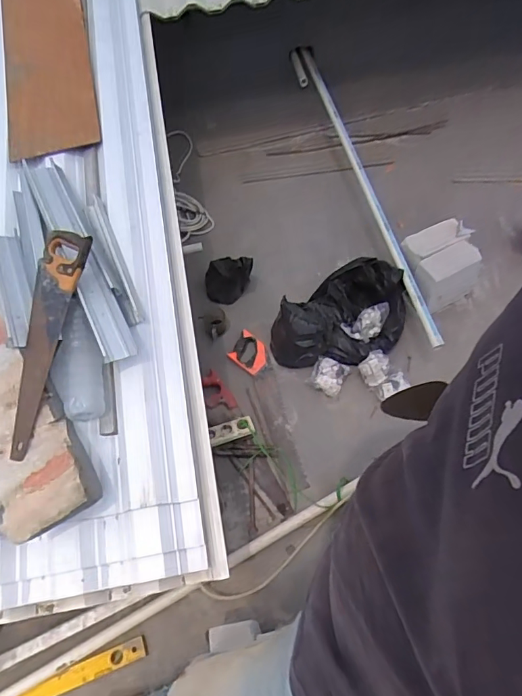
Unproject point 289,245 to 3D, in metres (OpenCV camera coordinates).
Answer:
(0.114, -0.407, 1.900)

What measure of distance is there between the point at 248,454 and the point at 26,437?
2.074ft

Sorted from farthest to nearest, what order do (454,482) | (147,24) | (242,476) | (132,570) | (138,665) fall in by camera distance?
1. (147,24)
2. (242,476)
3. (138,665)
4. (132,570)
5. (454,482)

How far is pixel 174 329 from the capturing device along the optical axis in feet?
3.802

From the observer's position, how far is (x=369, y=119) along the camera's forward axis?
6.597ft

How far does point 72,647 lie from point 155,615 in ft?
0.675

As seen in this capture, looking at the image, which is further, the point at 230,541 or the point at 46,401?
the point at 230,541

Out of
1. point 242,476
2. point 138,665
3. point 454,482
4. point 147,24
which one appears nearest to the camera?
point 454,482

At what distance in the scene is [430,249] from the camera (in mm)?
1505

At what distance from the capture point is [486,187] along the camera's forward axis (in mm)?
1922

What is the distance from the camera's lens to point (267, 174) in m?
1.963

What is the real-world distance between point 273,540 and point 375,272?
0.847 m

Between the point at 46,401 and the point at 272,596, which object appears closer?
the point at 46,401

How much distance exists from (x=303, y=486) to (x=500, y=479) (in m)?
1.202

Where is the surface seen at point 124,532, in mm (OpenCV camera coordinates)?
(-290, 391, 1017)

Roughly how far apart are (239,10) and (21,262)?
1.183 metres

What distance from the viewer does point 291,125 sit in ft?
7.148

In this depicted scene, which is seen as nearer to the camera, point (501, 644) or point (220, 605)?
point (501, 644)

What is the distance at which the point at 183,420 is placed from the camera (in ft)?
3.606

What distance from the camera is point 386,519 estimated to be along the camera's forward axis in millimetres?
339

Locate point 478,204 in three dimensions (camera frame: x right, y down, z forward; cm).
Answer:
(86.9, -57.3, 191.6)

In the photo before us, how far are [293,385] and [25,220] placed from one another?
894mm

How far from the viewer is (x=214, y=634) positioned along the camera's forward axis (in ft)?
3.448
